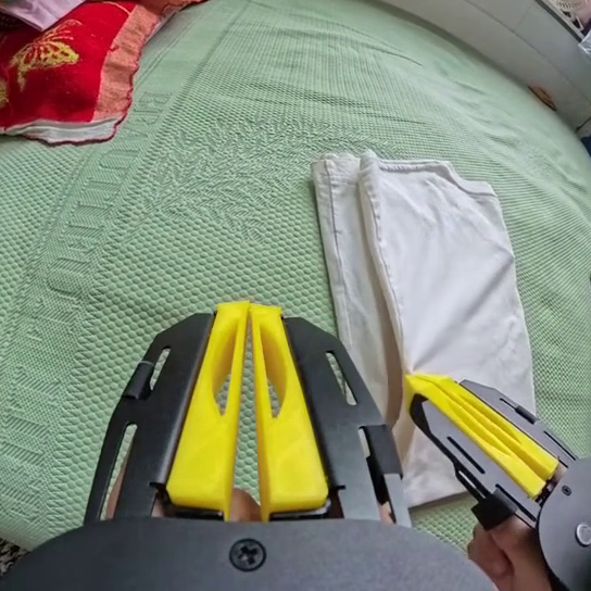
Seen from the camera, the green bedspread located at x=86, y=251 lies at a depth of 9.5 inches.
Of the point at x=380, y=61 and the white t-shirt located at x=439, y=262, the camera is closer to the white t-shirt located at x=439, y=262.
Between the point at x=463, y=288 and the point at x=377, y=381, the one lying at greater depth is the point at x=463, y=288.
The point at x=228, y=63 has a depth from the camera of 16.4 inches.
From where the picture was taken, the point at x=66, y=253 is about 9.2 inches away.
